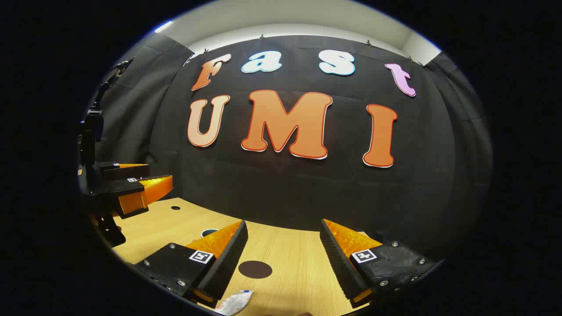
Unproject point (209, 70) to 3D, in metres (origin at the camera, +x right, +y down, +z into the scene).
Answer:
(-0.468, -0.658, 0.617)

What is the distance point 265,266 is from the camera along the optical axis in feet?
0.986

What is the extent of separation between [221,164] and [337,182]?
1.700 feet

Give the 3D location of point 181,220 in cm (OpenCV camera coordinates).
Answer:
(-44.2, 29.2, 44.5)

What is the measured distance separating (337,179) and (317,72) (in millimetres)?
537

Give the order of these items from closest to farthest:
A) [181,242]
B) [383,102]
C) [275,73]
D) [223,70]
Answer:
[181,242]
[383,102]
[275,73]
[223,70]

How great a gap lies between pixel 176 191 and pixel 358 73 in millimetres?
1249

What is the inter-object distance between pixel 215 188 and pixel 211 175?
7.4cm

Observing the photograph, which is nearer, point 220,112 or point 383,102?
point 383,102

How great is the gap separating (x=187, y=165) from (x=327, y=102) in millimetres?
778

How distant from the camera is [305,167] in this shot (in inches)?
21.14

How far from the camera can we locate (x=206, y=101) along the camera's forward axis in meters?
0.615

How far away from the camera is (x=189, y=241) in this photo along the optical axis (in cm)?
33.0

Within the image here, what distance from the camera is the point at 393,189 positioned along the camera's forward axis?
473 mm

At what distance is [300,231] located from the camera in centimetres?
56.9

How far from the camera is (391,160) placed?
46.1 centimetres

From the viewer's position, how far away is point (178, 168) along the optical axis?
0.671 m

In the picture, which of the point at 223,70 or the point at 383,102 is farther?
the point at 223,70

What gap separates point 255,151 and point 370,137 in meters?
0.476

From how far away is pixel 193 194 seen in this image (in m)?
0.661

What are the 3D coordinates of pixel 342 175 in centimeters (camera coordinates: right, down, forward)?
(23.2, 6.0, 51.3)

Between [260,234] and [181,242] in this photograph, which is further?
[260,234]

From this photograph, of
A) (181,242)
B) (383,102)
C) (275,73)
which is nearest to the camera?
(181,242)
